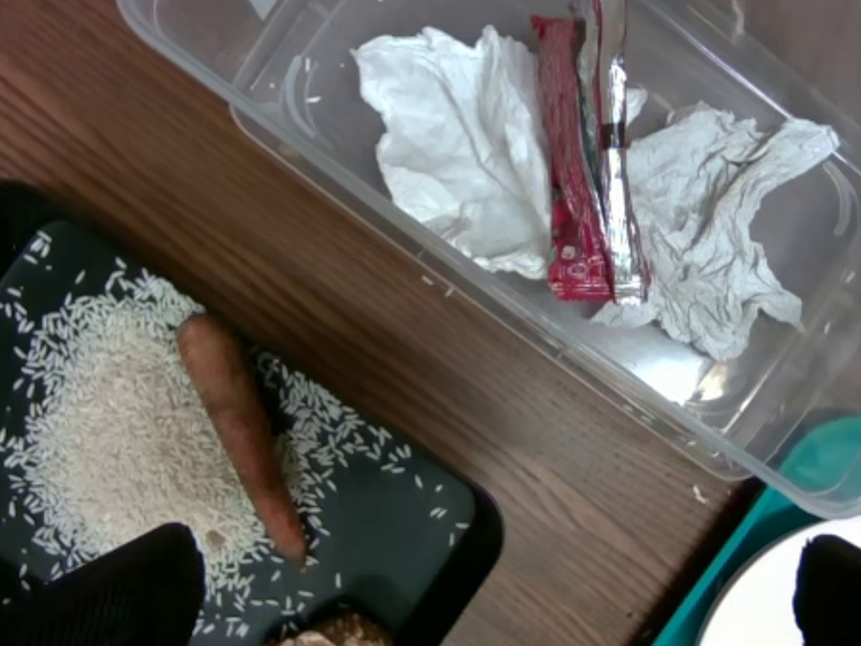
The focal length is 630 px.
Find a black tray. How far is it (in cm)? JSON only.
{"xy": [412, 577], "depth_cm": 30.8}
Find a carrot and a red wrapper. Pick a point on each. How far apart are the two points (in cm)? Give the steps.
Carrot: at (212, 352), depth ≈ 27.2 cm
Red wrapper: at (579, 277), depth ≈ 26.8 cm
Offset across the image ≈ 16.3 cm
Depth offset = 27.2 - 26.8 = 0.4 cm
Total distance = √(offset across the image² + depth offset²) = √(16.3² + 0.4²) = 16.3 cm
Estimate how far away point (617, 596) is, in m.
0.321
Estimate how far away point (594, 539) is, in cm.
31.9
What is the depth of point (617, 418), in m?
0.319
